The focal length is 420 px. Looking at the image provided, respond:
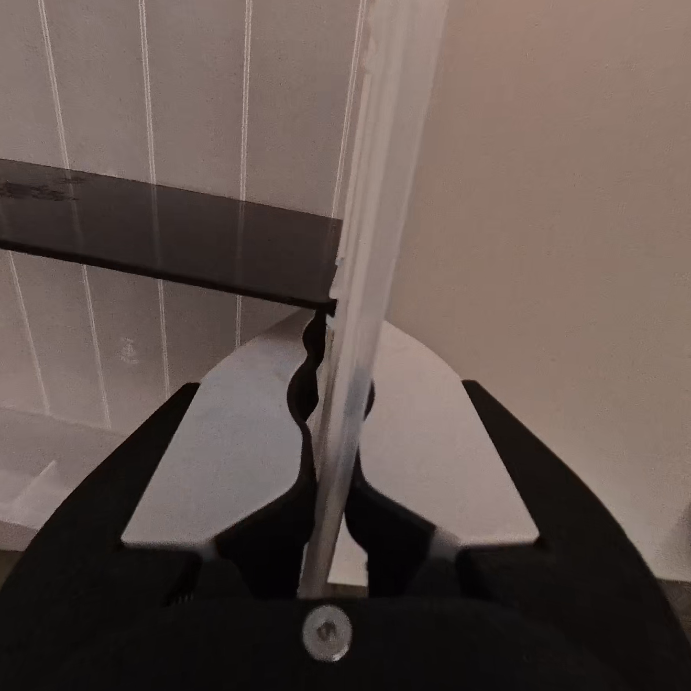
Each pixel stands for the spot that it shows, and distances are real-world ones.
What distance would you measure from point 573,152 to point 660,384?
0.12m

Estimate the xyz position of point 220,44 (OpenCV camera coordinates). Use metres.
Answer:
(-0.043, -0.103, 0.142)

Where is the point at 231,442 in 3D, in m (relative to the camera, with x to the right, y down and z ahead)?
(-0.022, 0.019, 0.081)

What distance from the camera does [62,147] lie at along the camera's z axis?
6.31 inches

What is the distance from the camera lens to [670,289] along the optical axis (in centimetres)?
17.9

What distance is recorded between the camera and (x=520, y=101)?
5.79 inches

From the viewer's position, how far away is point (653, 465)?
0.23m

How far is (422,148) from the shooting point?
15.5cm

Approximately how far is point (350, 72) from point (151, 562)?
151mm

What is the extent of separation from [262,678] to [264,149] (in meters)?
0.16

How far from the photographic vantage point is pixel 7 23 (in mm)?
140

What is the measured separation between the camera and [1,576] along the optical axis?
398mm

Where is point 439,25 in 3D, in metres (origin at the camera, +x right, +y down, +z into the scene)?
(0.011, -0.037, 0.048)

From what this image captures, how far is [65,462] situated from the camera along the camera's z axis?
207 mm

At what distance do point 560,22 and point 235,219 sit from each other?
0.401 feet

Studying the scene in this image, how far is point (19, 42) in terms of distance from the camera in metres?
0.14
